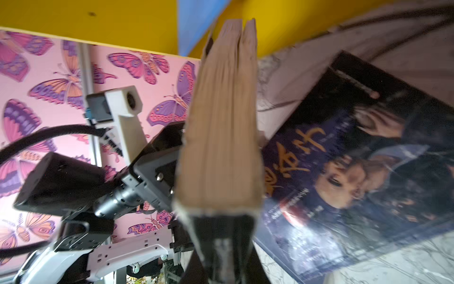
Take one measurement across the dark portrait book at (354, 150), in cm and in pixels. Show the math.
Real span ≈ 18.8 cm
Edges: (354, 56), (354, 263)
Span in the image = 263 - 56 = 207 px
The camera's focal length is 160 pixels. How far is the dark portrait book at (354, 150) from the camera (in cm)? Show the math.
Distance = focal length × real span / span in the image = 160 × 18.8 / 207 = 14.5 cm
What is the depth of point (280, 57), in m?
0.265
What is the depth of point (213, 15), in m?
0.168
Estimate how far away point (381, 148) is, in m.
0.136
